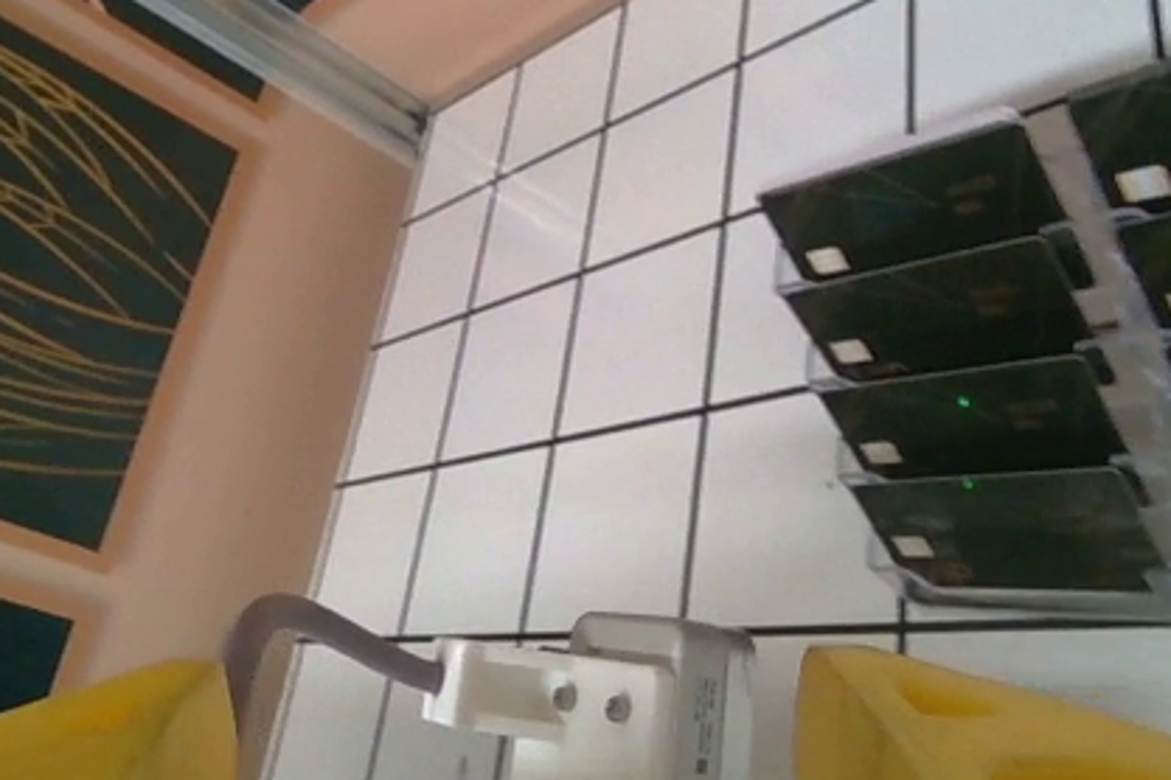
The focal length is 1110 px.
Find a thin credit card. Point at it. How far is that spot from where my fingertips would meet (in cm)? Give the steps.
Where the fingertips would meet: at (509, 715), depth ≈ 9.3 cm
Thin credit card: at (1020, 531), depth ≈ 33.2 cm
Ahead = object depth − fingertip depth = 33.2 − 9.3 = 23.9 cm
Right of the fingertips ≈ 15.9 cm
Down from the fingertips ≈ 3.3 cm
Straight-line distance = √(ahead² + right² + down²) = √(23.9² + 15.9² + 3.3²) = 28.9 cm
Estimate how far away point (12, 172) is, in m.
0.72
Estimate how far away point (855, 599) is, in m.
0.40
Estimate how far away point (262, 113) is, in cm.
85.4
